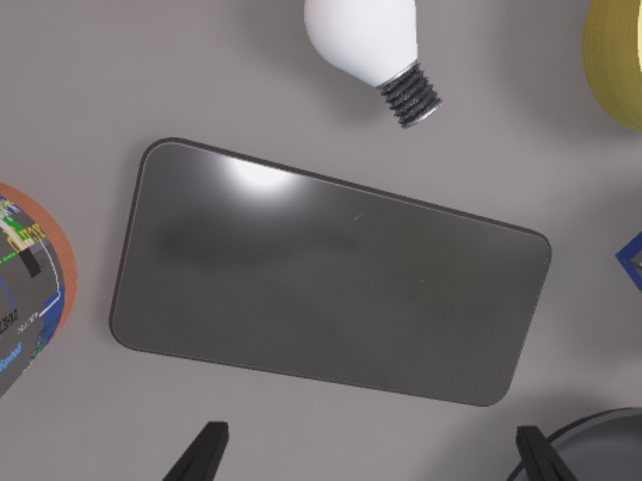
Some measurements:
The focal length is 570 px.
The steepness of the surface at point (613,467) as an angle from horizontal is 0°.
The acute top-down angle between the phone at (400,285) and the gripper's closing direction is 15°.
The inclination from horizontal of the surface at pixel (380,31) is 27°.
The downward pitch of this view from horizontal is 76°.
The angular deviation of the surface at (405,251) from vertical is 90°.
